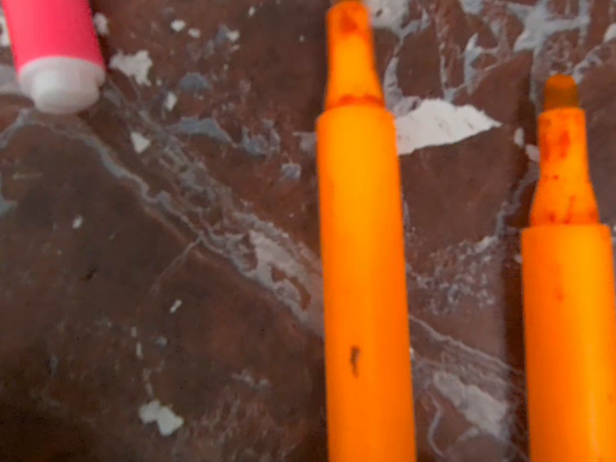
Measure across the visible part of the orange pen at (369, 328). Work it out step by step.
Real size ≈ 1.4 cm
Edges: (325, 331), (408, 327)
Size in the image = √((408 − 325)² + (331 − 327)²) = 83 px
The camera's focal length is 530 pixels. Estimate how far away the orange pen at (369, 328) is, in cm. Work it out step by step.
Depth = focal length × real size ÷ size in the image = 530 × 1.4 ÷ 83 = 8.9 cm
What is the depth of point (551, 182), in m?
0.09
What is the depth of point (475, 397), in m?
0.10
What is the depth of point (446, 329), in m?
0.10
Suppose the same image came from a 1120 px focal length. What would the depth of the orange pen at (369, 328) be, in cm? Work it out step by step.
Depth = focal length × real size ÷ size in the image = 1120 × 1.4 ÷ 83 = 18.9 cm
